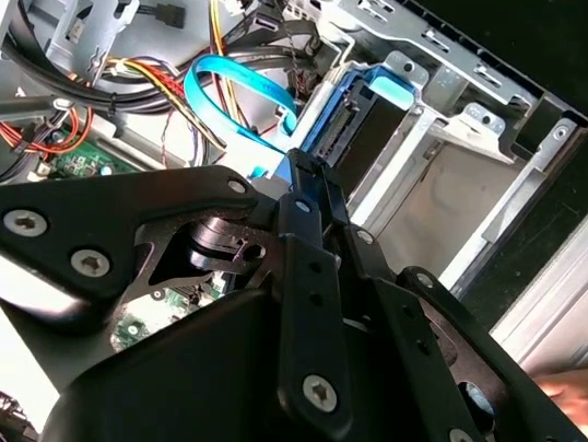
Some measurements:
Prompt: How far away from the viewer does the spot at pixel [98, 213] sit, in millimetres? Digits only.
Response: 80

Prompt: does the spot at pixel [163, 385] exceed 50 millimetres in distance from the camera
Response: yes

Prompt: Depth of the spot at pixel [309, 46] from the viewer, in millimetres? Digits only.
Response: 265

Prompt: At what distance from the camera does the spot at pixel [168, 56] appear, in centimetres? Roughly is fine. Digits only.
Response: 30

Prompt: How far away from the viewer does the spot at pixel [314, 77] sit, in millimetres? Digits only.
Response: 276

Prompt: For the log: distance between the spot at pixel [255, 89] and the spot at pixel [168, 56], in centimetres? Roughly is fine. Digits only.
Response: 13

